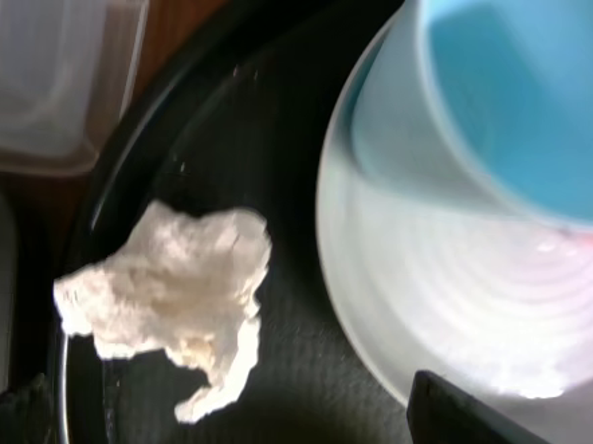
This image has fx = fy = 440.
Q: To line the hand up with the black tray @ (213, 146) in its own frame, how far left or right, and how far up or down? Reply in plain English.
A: To line the gripper up with the black tray @ (213, 146) in its own frame, it should move 0.7 centimetres to the left and 3.0 centimetres up.
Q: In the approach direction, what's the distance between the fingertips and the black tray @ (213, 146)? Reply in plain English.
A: The remaining forward travel before the fingers are even with the black tray @ (213, 146) is 10.0 centimetres.
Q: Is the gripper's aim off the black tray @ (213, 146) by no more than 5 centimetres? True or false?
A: True
